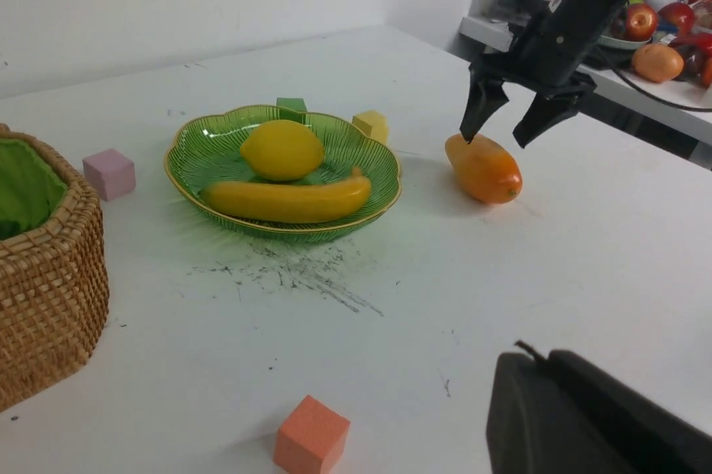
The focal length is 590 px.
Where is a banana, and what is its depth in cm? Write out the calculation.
Pixel: (278, 203)
Edge pixels: (212, 208), (370, 191)
Span in the image = sqrt((370 - 212)**2 + (208 - 191)**2) = 159 px
Physical span ~ 15.9 cm
Distance from the camera = focal length * physical span / span in the image = 590 * 15.9 / 159 = 59.0 cm
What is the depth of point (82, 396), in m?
0.424
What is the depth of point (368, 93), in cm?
91.0
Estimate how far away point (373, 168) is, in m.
0.671
